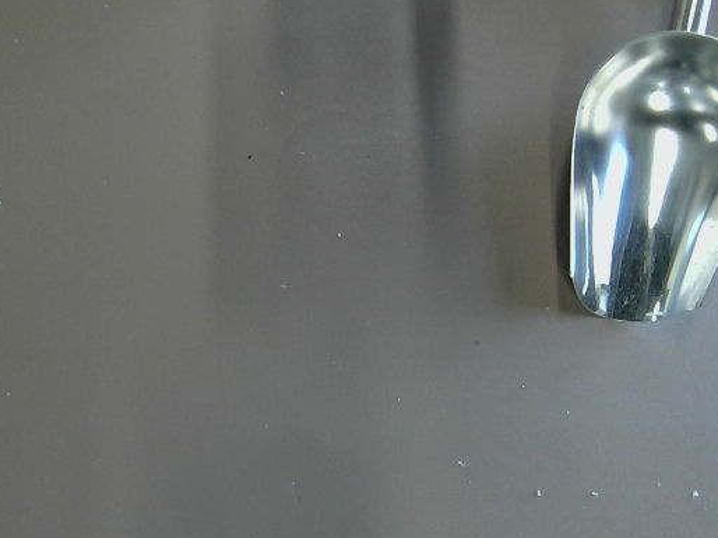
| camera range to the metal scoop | 0.34 metres |
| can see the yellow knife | Nope |
